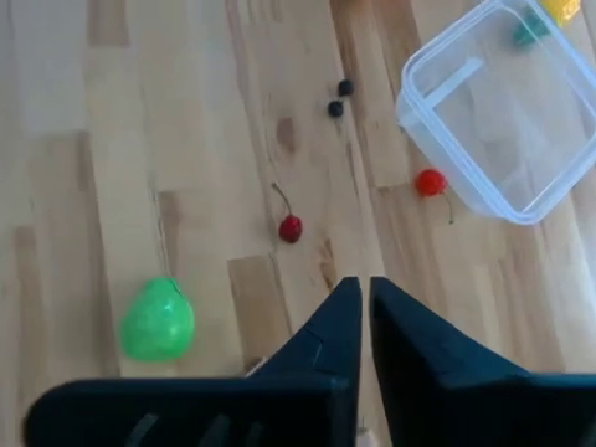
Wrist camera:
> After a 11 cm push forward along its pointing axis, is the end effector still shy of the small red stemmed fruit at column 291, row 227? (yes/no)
yes
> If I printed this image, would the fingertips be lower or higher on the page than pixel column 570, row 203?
In the image, the fingertips appear lower than pixel column 570, row 203.
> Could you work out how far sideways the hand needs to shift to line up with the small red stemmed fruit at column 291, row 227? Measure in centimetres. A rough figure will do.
Best guess: 4 cm to the left.
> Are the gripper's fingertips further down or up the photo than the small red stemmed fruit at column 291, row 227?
The gripper's fingertips are further down in the photo.
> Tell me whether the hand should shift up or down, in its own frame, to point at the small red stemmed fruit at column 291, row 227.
It's down.
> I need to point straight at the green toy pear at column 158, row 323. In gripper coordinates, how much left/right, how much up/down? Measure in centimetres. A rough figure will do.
The gripper should go 12 cm to the left and 10 cm down.
